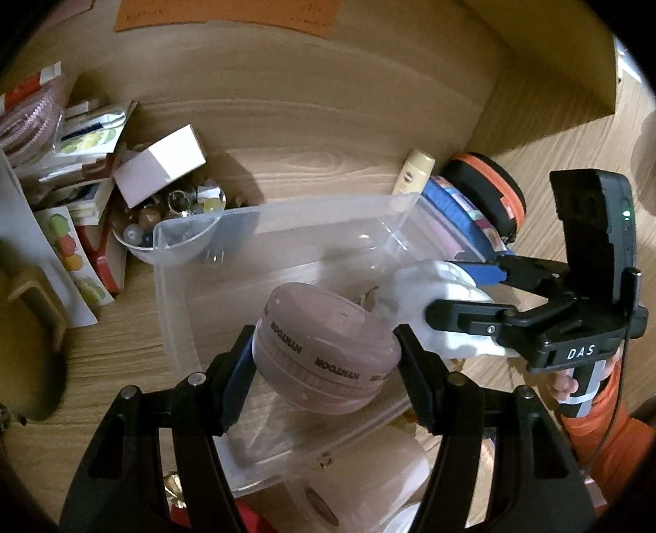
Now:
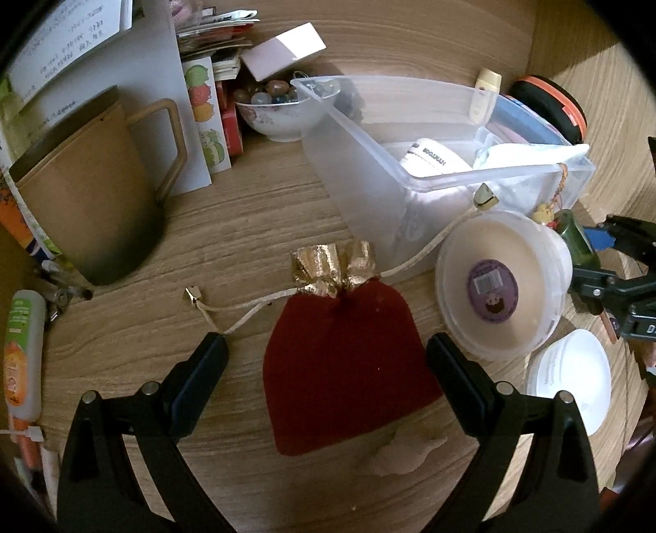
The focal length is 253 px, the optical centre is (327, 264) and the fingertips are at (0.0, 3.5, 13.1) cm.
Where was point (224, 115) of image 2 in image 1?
[97, 259]
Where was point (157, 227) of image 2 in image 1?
[60, 374]
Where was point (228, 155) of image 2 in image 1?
[108, 293]
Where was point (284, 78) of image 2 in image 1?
[164, 196]
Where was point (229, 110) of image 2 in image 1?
[100, 253]
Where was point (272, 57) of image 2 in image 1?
[145, 176]
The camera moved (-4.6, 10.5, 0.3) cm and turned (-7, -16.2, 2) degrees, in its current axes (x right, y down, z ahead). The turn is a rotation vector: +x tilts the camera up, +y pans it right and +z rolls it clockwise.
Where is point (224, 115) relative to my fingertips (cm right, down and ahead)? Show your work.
Match in image 1: (97, 259)
Lens distortion: too large to triangulate
Estimated depth ~ 16.6 cm
Right of the camera ~ -8.3 cm
Down from the camera ~ -12.1 cm
From the fingertips = (right, down, depth) - fingertips = (-8.3, -12.1, 16.6) - (0.0, 3.5, 13.1) = (-8.3, -15.6, 3.5) cm
If I closed now, would that point be between the fingertips? no
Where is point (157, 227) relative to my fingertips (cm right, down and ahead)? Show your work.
Match in image 1: (60, 374)
Lens distortion: too large to triangulate
Estimated depth ~ 15.2 cm
Right of the camera ~ -12.4 cm
Down from the camera ~ -2.7 cm
From the fingertips = (right, down, depth) - fingertips = (-12.4, -2.7, 15.2) - (0.0, 3.5, 13.1) = (-12.4, -6.2, 2.1) cm
If I closed now, would that point be between the fingertips? no
